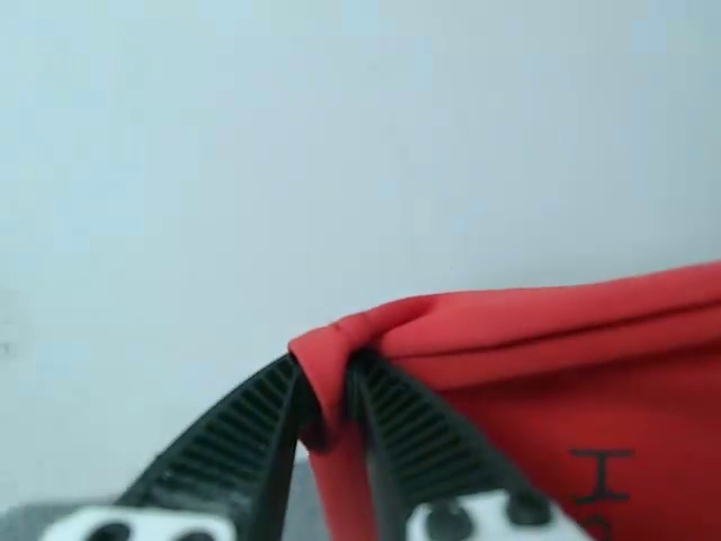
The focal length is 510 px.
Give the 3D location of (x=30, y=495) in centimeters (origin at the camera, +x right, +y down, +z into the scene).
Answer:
(-31.6, 21.6, 48.9)

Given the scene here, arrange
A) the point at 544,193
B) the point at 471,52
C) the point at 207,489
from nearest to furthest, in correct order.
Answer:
the point at 207,489 < the point at 471,52 < the point at 544,193

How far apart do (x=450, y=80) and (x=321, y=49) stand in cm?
8.5

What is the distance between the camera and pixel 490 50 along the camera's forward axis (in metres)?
0.322

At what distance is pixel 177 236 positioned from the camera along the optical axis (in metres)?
0.369

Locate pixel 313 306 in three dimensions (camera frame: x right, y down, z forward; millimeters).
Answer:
(-35, 27, 393)

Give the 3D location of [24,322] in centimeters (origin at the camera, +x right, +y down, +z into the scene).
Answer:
(-26.2, 4.0, 39.9)

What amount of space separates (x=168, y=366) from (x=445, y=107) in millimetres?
298

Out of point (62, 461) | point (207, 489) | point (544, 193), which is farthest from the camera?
point (62, 461)

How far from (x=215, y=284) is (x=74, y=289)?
0.105 m

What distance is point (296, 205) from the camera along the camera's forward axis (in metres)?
0.363

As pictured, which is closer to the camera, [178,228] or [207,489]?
[207,489]

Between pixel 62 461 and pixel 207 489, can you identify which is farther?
pixel 62 461

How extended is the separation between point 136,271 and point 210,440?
12.60 inches

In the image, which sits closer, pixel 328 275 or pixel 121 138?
pixel 121 138

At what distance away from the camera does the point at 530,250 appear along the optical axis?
0.375m

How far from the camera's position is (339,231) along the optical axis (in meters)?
0.372

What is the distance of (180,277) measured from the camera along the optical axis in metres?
0.385

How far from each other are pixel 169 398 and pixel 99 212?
0.559 feet

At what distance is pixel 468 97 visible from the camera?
33.6 cm

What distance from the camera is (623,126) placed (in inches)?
13.36

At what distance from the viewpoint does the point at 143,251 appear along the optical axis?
0.374 metres

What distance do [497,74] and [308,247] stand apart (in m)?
0.174
